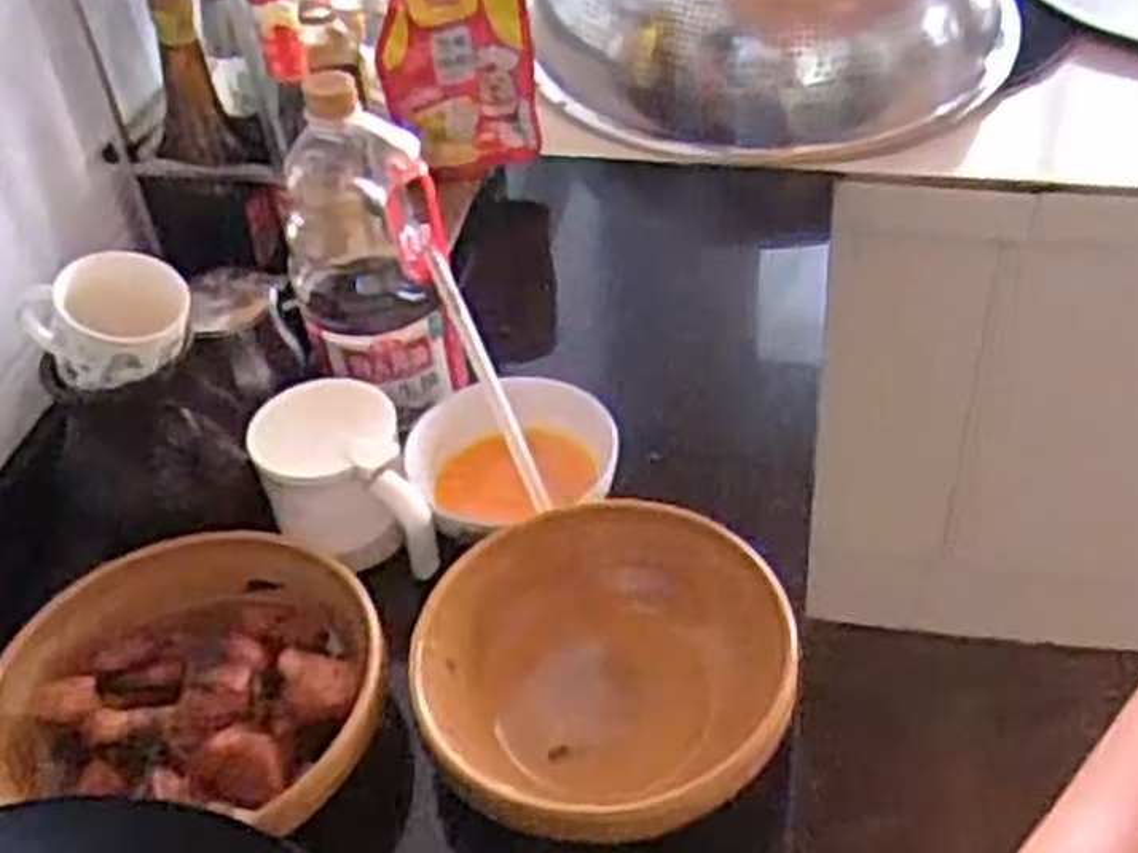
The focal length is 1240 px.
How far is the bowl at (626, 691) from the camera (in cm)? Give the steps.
Edges: (407, 672), (799, 672)
True size ≈ 24.1 cm
Apparent size = 799 - 407 = 392 px
Depth = focal length * true size / apparent size = 1240 * 24.1 / 392 = 76.2 cm
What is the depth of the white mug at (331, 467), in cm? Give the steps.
Edges: (303, 382), (367, 570)
True size ≈ 13.8 cm
Apparent size = sqrt((367 - 303)^2 + (570 - 382)^2) = 199 px
Depth = focal length * true size / apparent size = 1240 * 13.8 / 199 = 86.0 cm
